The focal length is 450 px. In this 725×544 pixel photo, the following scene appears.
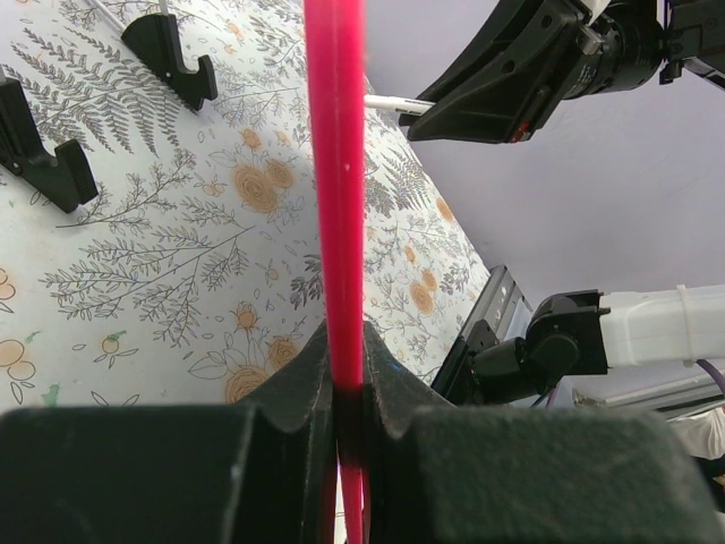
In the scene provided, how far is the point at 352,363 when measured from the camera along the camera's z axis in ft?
0.29

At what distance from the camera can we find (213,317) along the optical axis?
0.28m

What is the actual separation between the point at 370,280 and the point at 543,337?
17.2 cm

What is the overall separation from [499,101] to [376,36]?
1.462 ft

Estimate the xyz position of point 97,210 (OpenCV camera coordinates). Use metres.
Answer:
(-0.146, -0.038, 0.251)

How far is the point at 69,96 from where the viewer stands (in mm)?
270

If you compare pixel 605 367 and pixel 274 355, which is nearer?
pixel 274 355

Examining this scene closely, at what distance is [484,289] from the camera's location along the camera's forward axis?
0.64 m

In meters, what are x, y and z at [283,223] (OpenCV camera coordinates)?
(-0.058, -0.043, 0.369)

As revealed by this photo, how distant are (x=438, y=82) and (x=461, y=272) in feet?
1.07

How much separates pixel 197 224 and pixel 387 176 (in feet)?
1.03

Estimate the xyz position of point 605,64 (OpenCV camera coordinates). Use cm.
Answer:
(18.2, -15.3, 31.8)

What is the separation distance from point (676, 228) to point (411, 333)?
43.9 cm

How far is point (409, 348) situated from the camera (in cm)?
42.7

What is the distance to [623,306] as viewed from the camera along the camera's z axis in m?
0.39

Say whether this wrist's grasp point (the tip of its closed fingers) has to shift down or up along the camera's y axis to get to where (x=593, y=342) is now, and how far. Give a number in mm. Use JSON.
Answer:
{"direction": "down", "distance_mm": 42}

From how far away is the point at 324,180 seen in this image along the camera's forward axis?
0.203ft

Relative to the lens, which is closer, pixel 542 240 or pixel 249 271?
pixel 249 271

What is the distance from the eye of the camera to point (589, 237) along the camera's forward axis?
658 mm

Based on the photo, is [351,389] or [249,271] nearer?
[351,389]

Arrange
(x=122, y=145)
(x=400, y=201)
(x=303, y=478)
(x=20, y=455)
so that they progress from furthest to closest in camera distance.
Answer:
(x=400, y=201)
(x=122, y=145)
(x=303, y=478)
(x=20, y=455)

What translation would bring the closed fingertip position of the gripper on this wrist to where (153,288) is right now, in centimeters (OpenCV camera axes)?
(-11.4, -1.1, 10.7)

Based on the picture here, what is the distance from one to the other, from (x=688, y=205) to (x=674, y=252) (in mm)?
67

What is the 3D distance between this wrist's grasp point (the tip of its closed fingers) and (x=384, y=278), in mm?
303

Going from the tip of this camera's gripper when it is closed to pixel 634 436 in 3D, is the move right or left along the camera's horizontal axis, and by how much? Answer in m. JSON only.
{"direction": "right", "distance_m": 0.022}

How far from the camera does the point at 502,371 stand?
17.82 inches

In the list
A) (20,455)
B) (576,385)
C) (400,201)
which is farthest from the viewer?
(576,385)
